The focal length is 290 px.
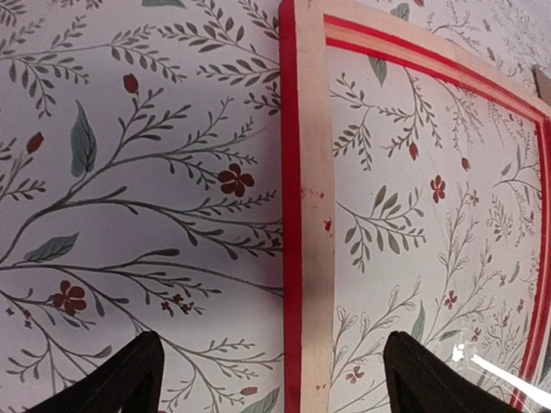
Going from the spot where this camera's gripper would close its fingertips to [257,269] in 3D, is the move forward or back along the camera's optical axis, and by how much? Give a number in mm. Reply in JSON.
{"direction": "forward", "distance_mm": 34}

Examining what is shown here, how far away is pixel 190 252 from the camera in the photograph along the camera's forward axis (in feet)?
0.388

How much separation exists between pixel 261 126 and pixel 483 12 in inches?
11.55

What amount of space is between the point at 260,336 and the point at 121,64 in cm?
13.9

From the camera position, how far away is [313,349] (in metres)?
0.114

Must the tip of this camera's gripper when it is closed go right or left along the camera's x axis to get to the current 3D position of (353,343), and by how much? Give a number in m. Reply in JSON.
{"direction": "right", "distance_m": 0.044}

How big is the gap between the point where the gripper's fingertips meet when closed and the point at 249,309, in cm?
3.4

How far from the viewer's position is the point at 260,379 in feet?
0.415

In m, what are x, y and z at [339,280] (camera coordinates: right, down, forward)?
(0.033, 0.039, 0.141)

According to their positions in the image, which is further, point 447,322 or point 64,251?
point 447,322

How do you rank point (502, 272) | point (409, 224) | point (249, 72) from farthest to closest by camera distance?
point (502, 272) > point (409, 224) > point (249, 72)

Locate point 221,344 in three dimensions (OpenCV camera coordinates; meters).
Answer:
(-0.023, 0.064, 0.121)

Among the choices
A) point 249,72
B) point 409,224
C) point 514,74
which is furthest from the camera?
point 514,74

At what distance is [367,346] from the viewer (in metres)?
0.147

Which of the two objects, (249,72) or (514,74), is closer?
(249,72)

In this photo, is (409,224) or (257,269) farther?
(409,224)

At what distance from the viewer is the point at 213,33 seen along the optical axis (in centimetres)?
12.2

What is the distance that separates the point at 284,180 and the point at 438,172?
0.108m

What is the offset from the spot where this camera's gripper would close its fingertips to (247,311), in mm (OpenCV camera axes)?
(-12, -3, 32)

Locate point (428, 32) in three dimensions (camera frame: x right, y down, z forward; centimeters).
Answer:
(9.6, -10.5, 14.3)

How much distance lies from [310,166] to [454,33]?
0.650 feet

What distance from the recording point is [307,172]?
114mm

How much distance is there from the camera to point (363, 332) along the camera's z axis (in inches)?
5.76

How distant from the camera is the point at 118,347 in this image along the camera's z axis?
0.348 feet

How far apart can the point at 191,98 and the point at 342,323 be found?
132 millimetres

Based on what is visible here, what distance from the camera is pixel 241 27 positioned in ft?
0.415

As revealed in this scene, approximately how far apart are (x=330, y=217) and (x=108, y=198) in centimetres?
9.1
